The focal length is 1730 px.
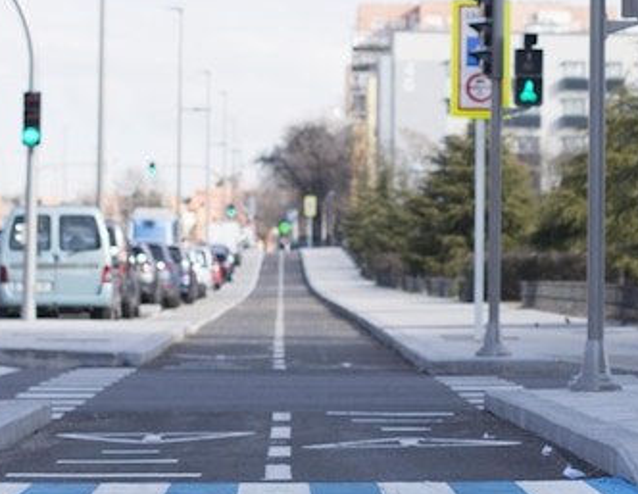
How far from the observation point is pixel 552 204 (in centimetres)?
5451

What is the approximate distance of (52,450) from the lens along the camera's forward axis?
12.4m

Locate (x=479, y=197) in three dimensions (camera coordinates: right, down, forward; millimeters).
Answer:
(2380, -741, 25713)

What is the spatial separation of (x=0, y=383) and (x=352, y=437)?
276 inches

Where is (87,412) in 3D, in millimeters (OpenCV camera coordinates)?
(-2060, 1470, 15491)

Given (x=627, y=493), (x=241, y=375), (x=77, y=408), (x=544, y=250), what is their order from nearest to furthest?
(x=627, y=493) < (x=77, y=408) < (x=241, y=375) < (x=544, y=250)

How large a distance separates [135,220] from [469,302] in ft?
86.9

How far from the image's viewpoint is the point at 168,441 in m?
13.0

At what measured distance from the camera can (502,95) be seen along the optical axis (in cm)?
2319

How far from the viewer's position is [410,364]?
2328cm

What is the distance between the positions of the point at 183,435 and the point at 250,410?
6.74 ft

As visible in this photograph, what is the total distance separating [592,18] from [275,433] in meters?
5.27

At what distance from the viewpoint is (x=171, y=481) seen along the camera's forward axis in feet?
34.8

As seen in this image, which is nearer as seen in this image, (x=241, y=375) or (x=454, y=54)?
(x=241, y=375)

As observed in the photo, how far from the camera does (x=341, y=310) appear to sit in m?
46.5

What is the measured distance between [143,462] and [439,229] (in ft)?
162

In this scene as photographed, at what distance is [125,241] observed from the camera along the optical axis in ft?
122

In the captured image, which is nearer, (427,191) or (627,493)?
(627,493)

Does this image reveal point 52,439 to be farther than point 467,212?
No

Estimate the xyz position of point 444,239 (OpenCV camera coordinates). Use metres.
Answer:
(4.27, -0.26, 58.87)

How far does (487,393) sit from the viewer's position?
1575 cm

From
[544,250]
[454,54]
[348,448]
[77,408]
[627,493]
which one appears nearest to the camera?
[627,493]

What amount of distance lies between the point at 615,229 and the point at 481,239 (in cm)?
1219
